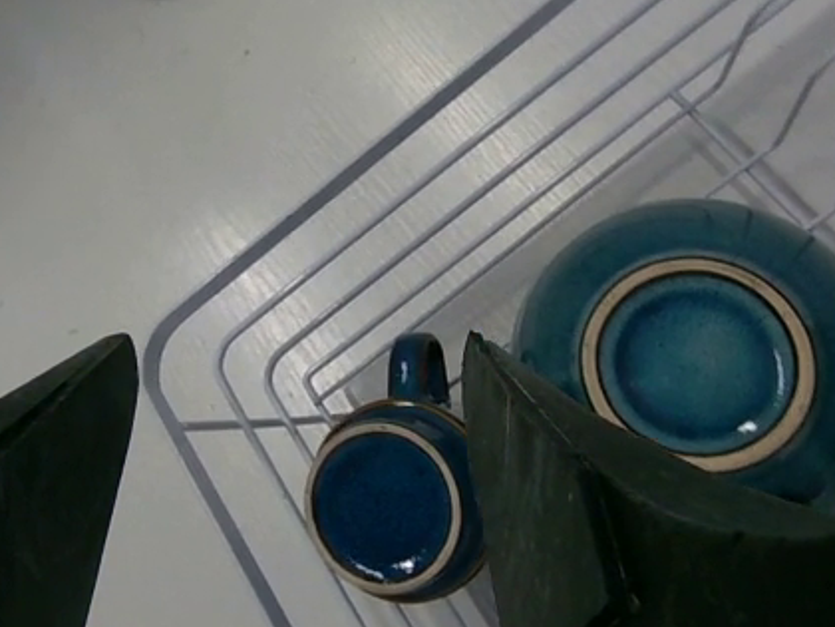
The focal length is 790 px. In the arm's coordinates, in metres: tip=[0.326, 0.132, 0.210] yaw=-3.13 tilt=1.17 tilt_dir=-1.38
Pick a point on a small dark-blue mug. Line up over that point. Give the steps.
Small dark-blue mug: pixel (390, 500)
Going straight down, the gripper lands at: (505, 417)
Offset right in the picture ≈ -0.016 m
Offset up in the picture ≈ -0.030 m
Picture right, in the arm's axes = (cos(yaw), sin(yaw)) = (cos(-3.13), sin(-3.13)) = (-1.000, -0.012)
Picture up, in the arm's axes = (-sin(yaw), cos(yaw)) = (0.012, -1.000)
Move = offset right · picture right + offset up · picture up = -0.016 · (-1.000, -0.012) + (-0.030) · (0.012, -1.000) = (0.016, 0.030) m
Goal = tip + move = (0.326, 0.132) + (0.016, 0.030) = (0.342, 0.162) m
Distance to move = √(0.016² + 0.030²) = 0.034 m
Lined up to begin with (within 0.02 m)? 0.034 ≥ 0.02, so no
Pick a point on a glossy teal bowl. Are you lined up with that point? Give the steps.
Glossy teal bowl: pixel (698, 321)
Going straight down, the gripper lands at: (505, 417)
Offset right in the picture ≈ 0.074 m
Offset up in the picture ≈ 0.020 m
Picture right, in the arm's axes = (cos(yaw), sin(yaw)) = (cos(-3.13), sin(-3.13)) = (-1.000, -0.012)
Picture up, in the arm's axes = (-sin(yaw), cos(yaw)) = (0.012, -1.000)
Move = offset right · picture right + offset up · picture up = 0.074 · (-1.000, -0.012) + 0.020 · (0.012, -1.000) = (-0.074, -0.021) m
Goal = tip + move = (0.326, 0.132) + (-0.074, -0.021) = (0.252, 0.111) m
Distance to move = √((-0.074)² + (-0.021)²) = 0.077 m
Lined up (within 0.02 m)? 0.077 ≥ 0.02, so no
